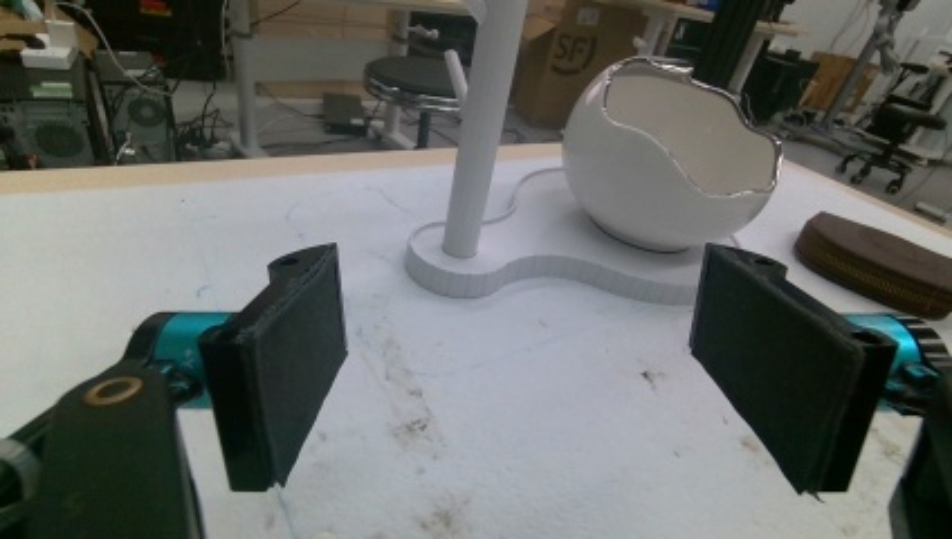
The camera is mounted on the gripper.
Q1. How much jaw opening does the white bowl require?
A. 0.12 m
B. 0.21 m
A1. A. 0.12 m

